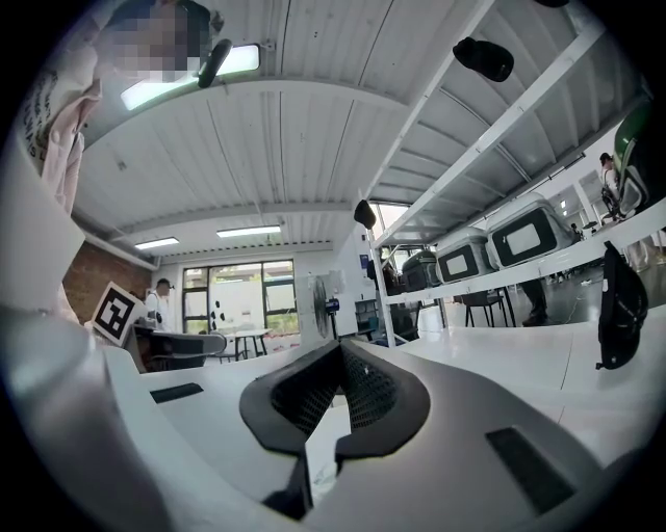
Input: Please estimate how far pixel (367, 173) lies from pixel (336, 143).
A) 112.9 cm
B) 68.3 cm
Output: B
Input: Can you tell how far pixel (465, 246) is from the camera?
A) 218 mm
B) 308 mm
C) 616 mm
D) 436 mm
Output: C
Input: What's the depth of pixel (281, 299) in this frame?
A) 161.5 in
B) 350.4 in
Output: A
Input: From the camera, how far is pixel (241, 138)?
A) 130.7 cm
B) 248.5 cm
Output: A
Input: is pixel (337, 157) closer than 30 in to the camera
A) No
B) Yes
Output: A
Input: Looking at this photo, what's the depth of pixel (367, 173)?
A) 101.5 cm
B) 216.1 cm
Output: B
